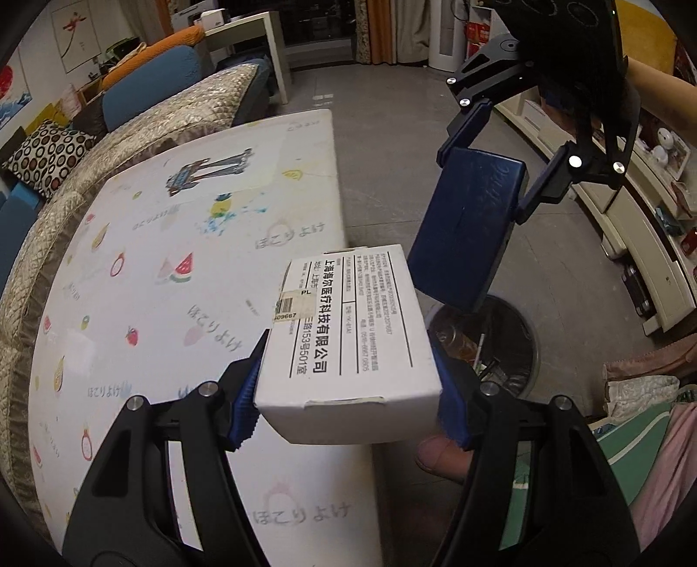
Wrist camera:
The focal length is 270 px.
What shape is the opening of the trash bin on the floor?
Round
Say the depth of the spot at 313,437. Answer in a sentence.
The spot at 313,437 appears at a camera distance of 3.4 in.
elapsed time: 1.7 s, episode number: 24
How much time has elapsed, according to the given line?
The elapsed time is 1.7 s.
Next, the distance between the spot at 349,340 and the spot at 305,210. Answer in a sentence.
Going straight from the spot at 349,340 to the spot at 305,210 covers 10.3 in.
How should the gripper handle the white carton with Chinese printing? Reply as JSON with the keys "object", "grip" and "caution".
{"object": "white carton", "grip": "hold it by two opposite sides with even, gentle pressure", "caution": "avoid squeezing hard enough to crush the cardboard"}
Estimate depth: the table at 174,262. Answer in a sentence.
Looking through the camera, the table at 174,262 is about 11.9 in away.
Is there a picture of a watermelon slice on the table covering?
Yes, a red watermelon slice is printed on it.
